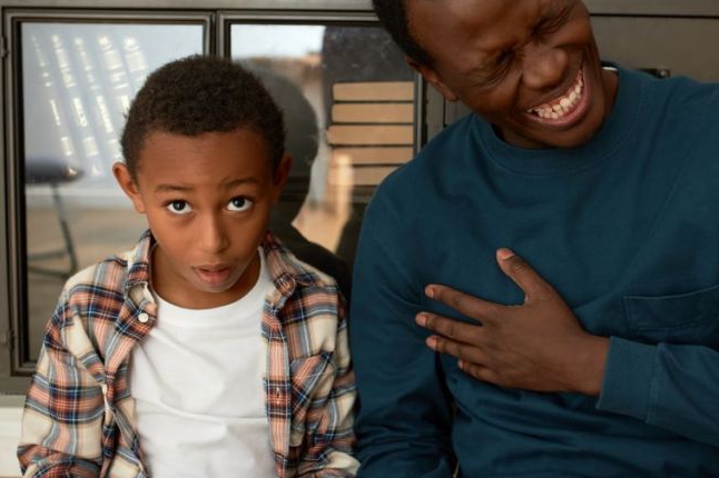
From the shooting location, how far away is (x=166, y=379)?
147cm

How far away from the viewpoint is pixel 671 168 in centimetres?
117

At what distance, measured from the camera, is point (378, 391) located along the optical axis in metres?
1.35

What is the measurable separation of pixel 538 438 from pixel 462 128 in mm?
393

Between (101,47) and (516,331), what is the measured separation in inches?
44.3

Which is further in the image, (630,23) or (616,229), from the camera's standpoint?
(630,23)

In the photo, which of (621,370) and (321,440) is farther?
(321,440)

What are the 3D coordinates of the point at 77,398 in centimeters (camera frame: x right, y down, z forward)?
(-36, 20, 144)

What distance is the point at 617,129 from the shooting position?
1.21m

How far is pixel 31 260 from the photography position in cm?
204

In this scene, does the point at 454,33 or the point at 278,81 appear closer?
the point at 454,33

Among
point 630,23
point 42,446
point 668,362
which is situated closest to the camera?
point 668,362

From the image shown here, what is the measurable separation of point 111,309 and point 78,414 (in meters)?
0.14

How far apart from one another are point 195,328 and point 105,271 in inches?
5.5

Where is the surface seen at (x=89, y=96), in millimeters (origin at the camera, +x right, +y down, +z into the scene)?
(-481, -256, 2007)

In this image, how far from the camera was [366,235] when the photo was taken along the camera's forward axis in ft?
4.51

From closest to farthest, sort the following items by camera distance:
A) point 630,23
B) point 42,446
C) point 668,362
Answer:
point 668,362 < point 42,446 < point 630,23

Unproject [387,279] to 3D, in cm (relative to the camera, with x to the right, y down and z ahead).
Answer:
(3, 5, 134)

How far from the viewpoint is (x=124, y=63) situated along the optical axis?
1.98 m

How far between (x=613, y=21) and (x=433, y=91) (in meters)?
0.33

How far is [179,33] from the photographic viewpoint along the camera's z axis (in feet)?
6.44

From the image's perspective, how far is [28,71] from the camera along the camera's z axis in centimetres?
200

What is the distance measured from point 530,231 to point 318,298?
391mm
